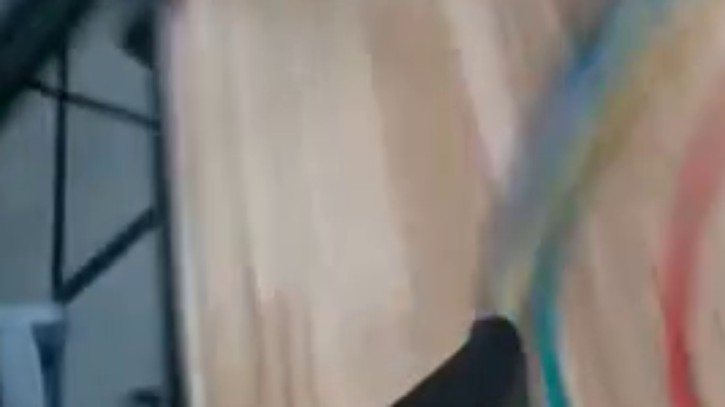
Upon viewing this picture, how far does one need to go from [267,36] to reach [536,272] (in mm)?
213

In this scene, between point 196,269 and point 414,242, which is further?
point 196,269

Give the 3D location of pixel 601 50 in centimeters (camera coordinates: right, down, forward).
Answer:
(7.5, -4.8, 26.4)

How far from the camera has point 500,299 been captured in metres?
0.274

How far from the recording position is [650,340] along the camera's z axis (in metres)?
0.227

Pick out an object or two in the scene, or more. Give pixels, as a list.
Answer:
- blurred wires (642, 218)

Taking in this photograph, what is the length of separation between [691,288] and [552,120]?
77mm

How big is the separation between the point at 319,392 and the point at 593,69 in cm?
15.8

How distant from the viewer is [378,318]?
1.047ft

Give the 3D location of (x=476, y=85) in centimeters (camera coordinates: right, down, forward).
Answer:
(4.1, -4.2, 30.6)

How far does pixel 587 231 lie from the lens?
253 millimetres

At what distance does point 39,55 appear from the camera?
61.5 centimetres

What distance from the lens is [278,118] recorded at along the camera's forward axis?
40.2 centimetres

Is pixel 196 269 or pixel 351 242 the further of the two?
pixel 196 269

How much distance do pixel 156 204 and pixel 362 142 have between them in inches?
6.29

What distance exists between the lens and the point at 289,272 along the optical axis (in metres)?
0.369

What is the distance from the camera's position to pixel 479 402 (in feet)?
0.253
